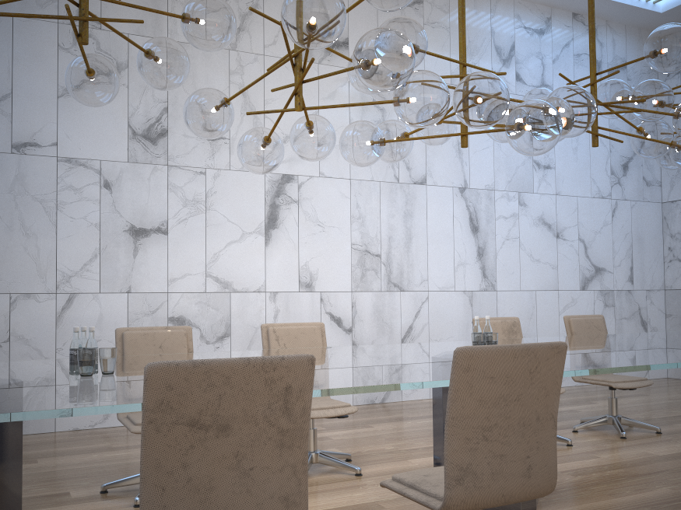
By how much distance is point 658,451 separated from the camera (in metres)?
5.08

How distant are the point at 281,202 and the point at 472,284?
8.56 feet

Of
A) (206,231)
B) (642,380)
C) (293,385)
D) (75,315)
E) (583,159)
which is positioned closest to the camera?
(293,385)

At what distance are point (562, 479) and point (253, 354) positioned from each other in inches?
83.0

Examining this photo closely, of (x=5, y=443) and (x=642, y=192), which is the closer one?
(x=5, y=443)

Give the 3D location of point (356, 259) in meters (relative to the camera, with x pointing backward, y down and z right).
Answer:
(-7.65, 0.05, 0.17)

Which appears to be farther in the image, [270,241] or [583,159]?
[583,159]

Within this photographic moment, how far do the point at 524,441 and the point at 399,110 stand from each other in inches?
67.9

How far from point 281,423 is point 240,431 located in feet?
0.41

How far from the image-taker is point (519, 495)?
2.42 meters

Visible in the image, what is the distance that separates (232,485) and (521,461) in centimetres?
105

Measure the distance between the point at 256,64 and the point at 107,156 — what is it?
6.04 ft

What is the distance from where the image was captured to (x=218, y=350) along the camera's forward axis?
22.7ft

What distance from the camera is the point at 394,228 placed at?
25.9 feet

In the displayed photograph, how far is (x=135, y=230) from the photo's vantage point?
664cm

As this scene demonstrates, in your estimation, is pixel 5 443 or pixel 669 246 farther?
pixel 669 246

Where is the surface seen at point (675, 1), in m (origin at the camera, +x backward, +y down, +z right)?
(-9.15, -3.37, 4.45)

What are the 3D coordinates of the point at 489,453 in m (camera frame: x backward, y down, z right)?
(-2.36, 0.69, 0.52)

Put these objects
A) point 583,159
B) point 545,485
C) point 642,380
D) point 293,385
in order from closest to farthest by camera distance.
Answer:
point 293,385 < point 545,485 < point 642,380 < point 583,159

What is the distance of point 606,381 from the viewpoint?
5.73m

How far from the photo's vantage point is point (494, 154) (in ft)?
28.2

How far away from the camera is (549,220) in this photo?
29.2ft

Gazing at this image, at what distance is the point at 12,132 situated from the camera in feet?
20.5
